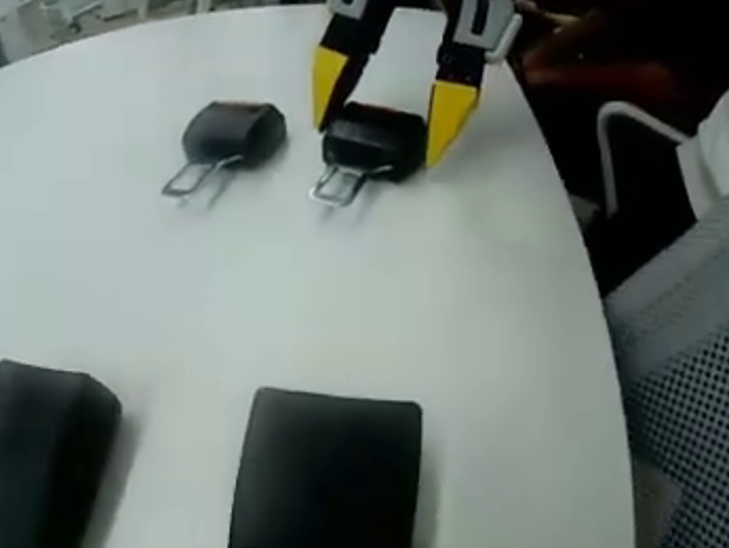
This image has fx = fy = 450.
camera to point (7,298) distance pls 7.1 in.
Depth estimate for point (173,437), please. 5.5 in.
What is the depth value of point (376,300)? 7.4 in.
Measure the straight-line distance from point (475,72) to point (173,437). 8.4 in.
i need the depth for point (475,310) 7.3 in.
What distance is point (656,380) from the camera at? 6.5 in.
